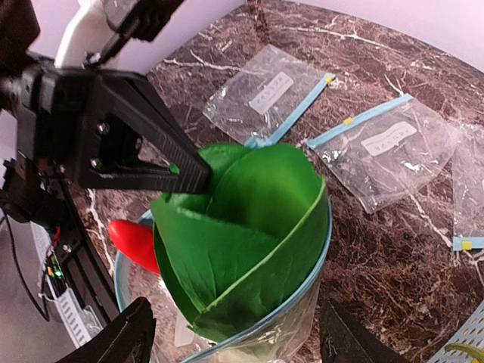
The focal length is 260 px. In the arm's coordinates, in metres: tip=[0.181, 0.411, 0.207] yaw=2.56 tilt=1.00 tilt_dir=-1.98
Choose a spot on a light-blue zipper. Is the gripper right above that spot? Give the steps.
Light-blue zipper: at (390, 105)
Where the gripper would land: (235, 313)
Error right in the image ~ 0.193 m
Error up in the image ~ 0.263 m
Image right, in the arm's axes = (cos(yaw), sin(yaw)) = (cos(2.56), sin(2.56)) = (-0.836, 0.549)
Image up, in the arm's axes = (-sin(yaw), cos(yaw)) = (-0.549, -0.836)
Move = error right * image right + error up * image up = 0.193 * (-0.836, 0.549) + 0.263 * (-0.549, -0.836) = (-0.306, -0.114) m
New position = tip + move = (0.181, 0.411) + (-0.306, -0.114) = (-0.125, 0.297) m
Length of the move = sqrt((-0.306)**2 + (-0.114)**2) = 0.327 m
Lined up (within 0.02 m)? 0.327 >= 0.02, so no
